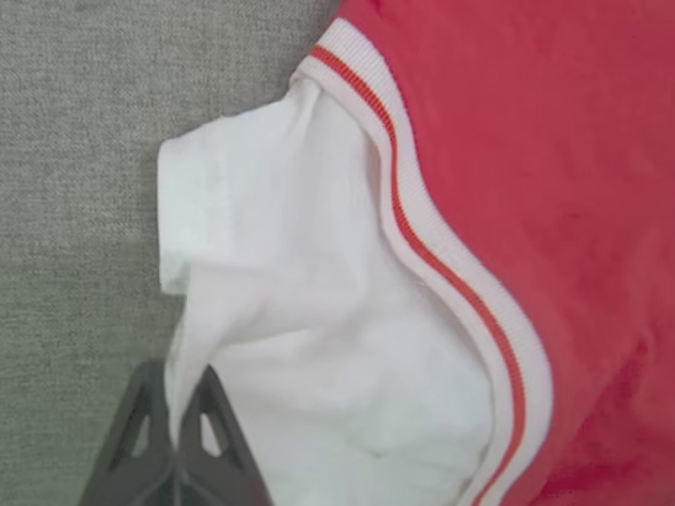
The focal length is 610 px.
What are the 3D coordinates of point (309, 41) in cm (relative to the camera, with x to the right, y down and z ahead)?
(-0.9, -6.3, 18.7)

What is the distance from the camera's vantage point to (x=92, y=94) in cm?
15.7

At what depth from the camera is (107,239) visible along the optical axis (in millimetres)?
153

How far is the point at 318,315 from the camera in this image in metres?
0.152

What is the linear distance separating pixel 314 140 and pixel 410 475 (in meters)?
0.090

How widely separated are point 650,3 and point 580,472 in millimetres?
150

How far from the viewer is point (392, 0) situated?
182mm

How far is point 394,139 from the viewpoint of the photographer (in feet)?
0.565

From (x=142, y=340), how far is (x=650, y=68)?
0.180 meters

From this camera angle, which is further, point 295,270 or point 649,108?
point 649,108

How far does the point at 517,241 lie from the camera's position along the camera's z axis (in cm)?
18.4

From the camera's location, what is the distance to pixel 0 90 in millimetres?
146

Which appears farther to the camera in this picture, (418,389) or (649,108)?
(649,108)

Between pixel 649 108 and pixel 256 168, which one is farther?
pixel 649 108

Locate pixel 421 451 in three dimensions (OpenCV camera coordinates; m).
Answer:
(0.021, 0.050, 0.159)

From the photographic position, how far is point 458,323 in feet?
0.554

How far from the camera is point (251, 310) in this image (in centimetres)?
14.0

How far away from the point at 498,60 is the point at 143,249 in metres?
0.118

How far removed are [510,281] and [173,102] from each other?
0.341 ft

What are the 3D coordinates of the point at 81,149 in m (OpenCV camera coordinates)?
(-0.068, -0.028, 0.154)

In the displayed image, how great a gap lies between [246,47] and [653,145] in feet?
0.421
